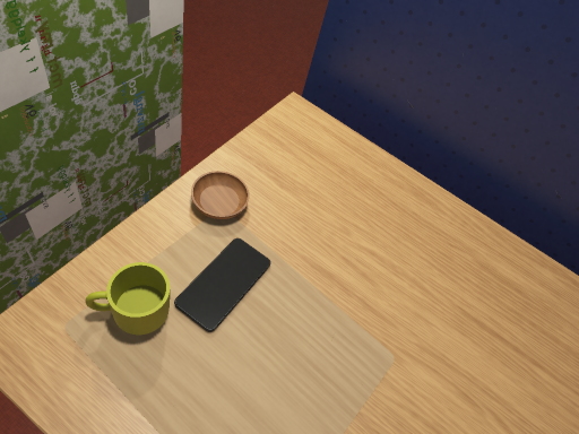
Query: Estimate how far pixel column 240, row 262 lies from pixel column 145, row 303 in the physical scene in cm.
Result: 15 cm
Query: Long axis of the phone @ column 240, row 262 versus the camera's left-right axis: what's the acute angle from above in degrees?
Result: 56 degrees
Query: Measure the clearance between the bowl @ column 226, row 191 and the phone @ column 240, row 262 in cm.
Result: 3 cm
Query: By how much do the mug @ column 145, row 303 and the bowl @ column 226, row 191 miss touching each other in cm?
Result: 13 cm
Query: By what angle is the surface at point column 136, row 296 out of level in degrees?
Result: 0 degrees
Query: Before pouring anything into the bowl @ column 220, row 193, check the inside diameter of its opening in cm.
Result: 9 cm
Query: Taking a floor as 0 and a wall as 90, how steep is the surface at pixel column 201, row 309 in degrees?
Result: 0 degrees
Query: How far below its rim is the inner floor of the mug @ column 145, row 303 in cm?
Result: 6 cm
